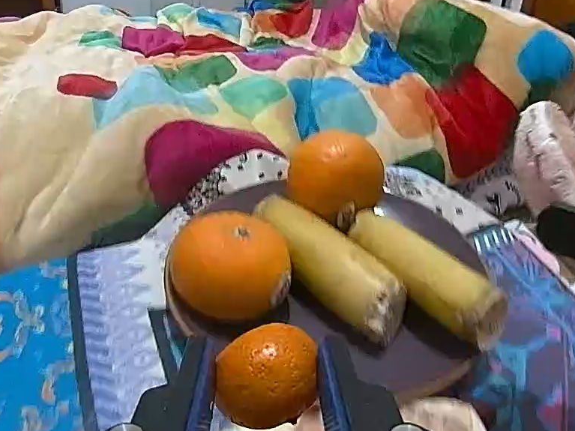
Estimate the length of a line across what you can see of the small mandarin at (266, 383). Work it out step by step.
Real size ≈ 2.8 cm
Edges: (266, 324), (266, 428)
Size in the image = 428 - 324 = 104 px
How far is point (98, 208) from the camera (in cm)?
42.7
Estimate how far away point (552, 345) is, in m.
0.247
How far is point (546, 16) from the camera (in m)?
1.200
